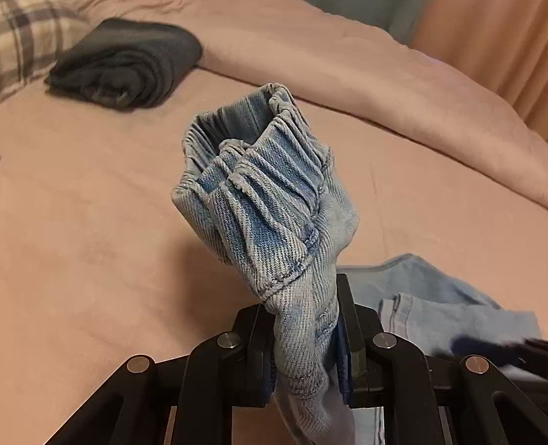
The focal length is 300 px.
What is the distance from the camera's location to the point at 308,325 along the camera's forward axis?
85 millimetres

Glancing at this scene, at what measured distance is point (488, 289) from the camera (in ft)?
0.983

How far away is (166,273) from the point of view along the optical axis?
0.221 metres

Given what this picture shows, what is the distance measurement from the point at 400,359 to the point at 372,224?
0.903 ft

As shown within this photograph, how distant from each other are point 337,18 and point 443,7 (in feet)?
1.574

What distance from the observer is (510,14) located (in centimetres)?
79.6

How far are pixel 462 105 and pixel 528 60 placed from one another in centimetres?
82.7

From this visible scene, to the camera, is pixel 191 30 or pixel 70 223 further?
pixel 191 30

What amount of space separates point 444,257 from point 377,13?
1.122 meters

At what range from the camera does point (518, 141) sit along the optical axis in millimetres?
581

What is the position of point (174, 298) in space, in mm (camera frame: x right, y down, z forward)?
(-72, 54, 209)

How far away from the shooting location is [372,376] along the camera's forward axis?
0.069 metres

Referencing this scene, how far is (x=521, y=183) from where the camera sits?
1.719 feet

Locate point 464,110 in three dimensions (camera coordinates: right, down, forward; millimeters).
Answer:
(453, -269, 603)

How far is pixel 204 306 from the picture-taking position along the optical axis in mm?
211

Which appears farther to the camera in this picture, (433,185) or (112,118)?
(433,185)

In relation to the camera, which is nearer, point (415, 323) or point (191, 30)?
point (415, 323)
